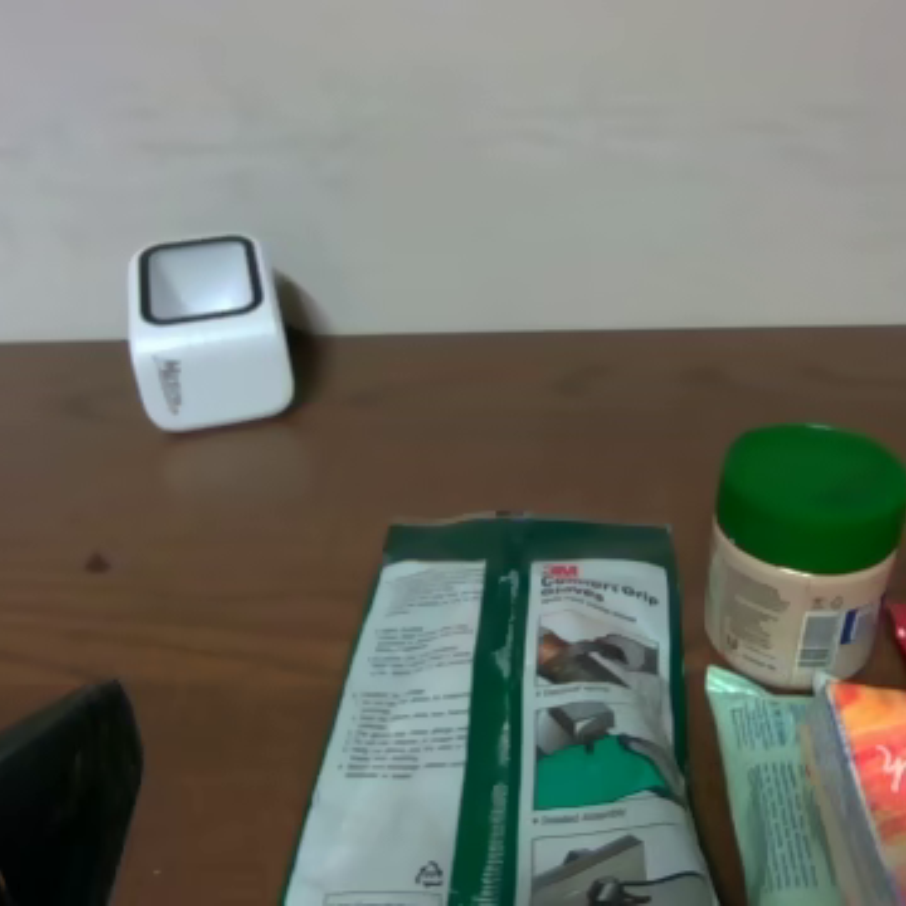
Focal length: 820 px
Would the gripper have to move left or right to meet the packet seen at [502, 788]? left
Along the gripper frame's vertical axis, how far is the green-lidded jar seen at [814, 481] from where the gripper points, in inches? down by 2.3
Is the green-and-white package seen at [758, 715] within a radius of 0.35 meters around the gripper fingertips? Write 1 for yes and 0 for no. 1
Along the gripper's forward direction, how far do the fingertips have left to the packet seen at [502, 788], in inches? 4.8
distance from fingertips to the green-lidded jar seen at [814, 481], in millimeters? 219
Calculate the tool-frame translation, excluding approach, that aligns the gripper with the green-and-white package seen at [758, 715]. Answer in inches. right by 3.0, down by 5.0
